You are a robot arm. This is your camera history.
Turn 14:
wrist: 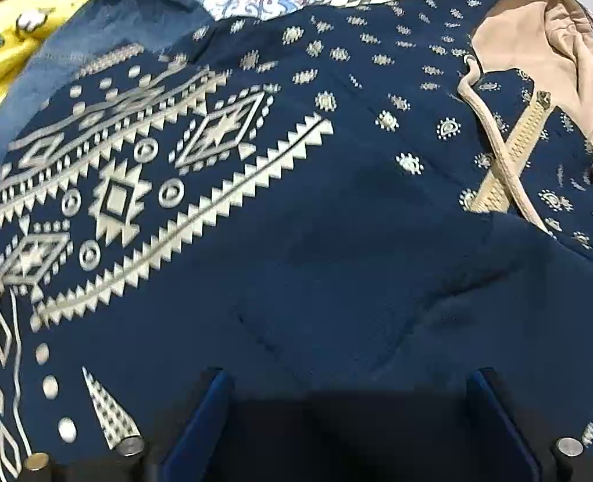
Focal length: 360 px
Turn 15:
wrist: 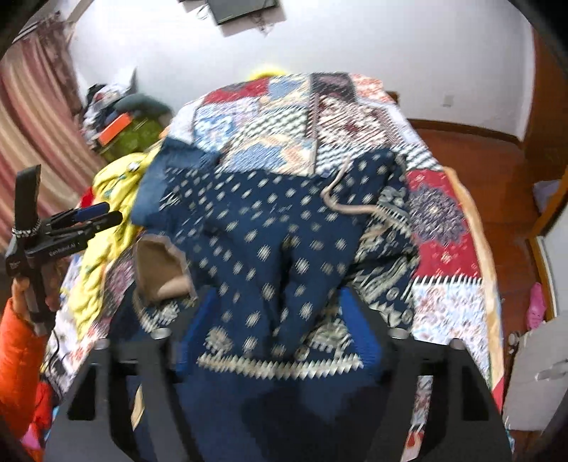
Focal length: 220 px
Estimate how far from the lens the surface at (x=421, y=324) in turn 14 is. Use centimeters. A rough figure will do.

Somewhere near 11 centimetres.

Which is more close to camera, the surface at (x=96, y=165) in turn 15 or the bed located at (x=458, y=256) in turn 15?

The bed located at (x=458, y=256) in turn 15 is in front.

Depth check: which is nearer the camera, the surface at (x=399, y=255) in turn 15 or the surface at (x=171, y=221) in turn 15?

The surface at (x=399, y=255) in turn 15, I think.

